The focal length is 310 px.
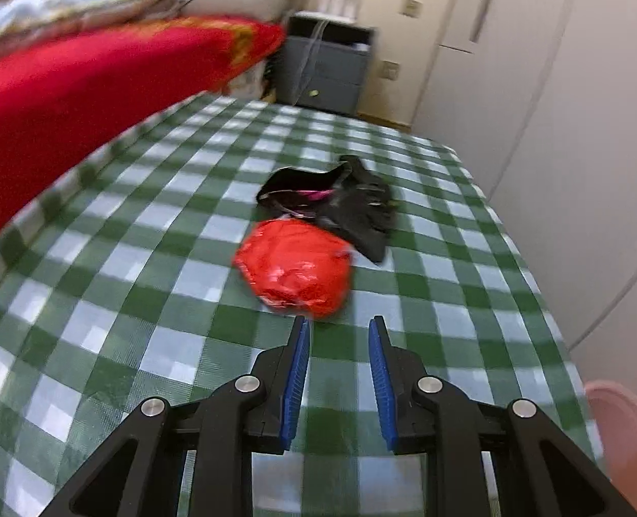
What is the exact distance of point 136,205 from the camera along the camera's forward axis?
23.8cm

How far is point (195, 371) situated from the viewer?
0.151 metres

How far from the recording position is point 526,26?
0.501m

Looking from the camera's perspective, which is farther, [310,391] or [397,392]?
[310,391]

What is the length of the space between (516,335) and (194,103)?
0.534 metres

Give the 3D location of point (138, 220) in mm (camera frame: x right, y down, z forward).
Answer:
(-148, -30, 226)

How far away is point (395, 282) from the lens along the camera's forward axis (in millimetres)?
231

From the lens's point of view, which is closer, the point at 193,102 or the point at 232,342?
the point at 232,342

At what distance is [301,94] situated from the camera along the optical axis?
3.481 ft

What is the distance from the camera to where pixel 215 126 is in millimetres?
390

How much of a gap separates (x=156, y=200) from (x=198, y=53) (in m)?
0.386

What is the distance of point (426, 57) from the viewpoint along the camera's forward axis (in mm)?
1209

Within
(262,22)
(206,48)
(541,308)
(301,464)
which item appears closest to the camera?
(301,464)

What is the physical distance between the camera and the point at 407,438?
0.202ft

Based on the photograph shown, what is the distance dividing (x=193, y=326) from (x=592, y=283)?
1.716ft

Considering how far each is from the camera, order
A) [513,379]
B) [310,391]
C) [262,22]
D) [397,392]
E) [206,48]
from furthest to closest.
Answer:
[262,22], [206,48], [513,379], [310,391], [397,392]

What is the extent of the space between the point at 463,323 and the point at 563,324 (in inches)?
14.04

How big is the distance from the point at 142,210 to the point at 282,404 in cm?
22.9

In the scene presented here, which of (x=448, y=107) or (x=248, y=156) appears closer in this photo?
(x=248, y=156)

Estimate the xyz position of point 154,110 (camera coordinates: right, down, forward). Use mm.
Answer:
(-231, -200, 356)

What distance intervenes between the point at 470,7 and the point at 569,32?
655 millimetres

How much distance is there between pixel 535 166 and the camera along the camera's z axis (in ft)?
1.699

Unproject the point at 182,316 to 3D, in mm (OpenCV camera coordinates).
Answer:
(-82, 35, 175)
